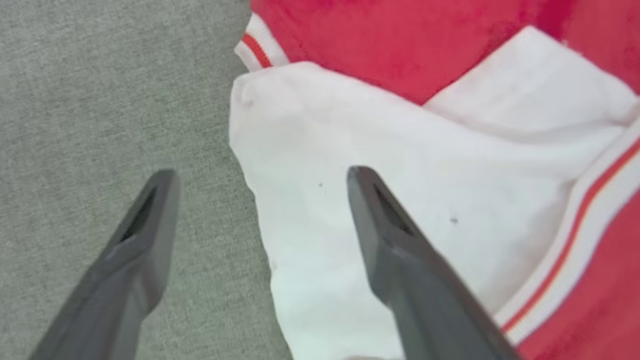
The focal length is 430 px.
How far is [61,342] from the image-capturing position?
0.212ft

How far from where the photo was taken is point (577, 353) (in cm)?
18.5

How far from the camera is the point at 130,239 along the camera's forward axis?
83mm

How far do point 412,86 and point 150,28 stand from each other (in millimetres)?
109

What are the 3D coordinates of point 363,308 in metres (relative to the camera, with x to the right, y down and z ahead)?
(0.016, 0.047, 0.172)

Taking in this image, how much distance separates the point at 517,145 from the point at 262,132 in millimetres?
96

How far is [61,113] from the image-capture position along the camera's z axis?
167mm

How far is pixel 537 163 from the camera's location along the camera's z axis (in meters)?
0.171

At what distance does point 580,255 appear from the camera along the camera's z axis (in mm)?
177

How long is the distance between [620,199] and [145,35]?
197 mm

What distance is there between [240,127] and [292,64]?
3.1 centimetres

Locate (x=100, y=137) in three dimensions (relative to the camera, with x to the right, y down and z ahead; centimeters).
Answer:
(-9.1, -1.7, 16.8)

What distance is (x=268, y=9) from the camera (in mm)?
159

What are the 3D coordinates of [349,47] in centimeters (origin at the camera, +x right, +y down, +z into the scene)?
(1.2, -5.1, 16.1)

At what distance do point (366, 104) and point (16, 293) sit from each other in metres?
0.166

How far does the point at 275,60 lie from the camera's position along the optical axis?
16.1 cm

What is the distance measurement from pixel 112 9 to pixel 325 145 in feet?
0.350

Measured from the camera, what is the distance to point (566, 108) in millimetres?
171
